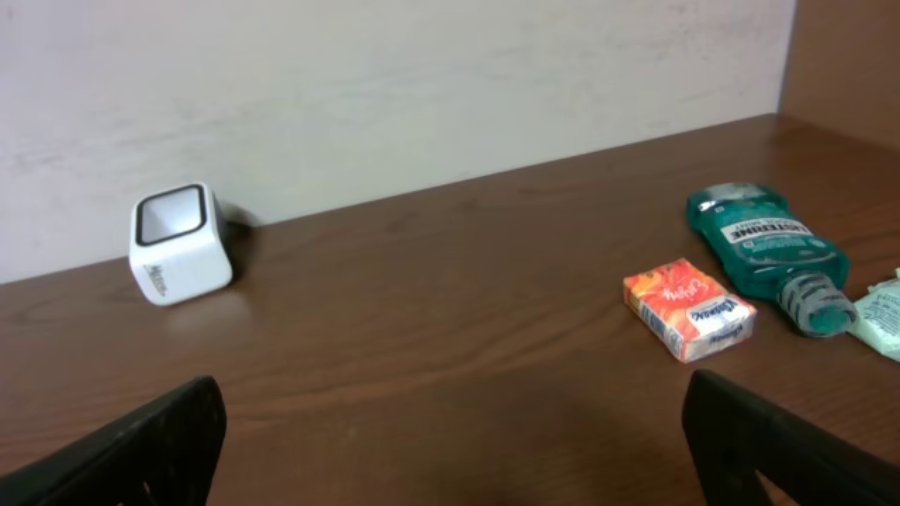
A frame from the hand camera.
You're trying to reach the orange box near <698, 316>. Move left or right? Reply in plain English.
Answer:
The lateral correction needed for the orange box near <698, 316> is to the right.
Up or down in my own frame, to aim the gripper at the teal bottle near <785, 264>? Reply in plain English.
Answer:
To aim directly at the teal bottle near <785, 264>, the end effector must shift, in its own frame, down.
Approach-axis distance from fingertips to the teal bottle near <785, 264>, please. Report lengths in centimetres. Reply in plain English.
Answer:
The along-axis distance from the fingertips to the teal bottle near <785, 264> works out to 21.2 centimetres.
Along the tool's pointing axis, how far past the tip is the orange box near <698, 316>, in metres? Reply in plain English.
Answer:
Moving straight along its axis, the tool tip reaches the level of the orange box near <698, 316> after 0.182 metres.
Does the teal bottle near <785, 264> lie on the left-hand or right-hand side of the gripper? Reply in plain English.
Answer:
Aligning the TCP with the teal bottle near <785, 264> requires a shift to the right.
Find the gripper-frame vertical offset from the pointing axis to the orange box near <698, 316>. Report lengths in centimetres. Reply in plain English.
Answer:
The up/down offset of the orange box near <698, 316> from the tool axis, in gripper coordinates, is 9.1 centimetres down.
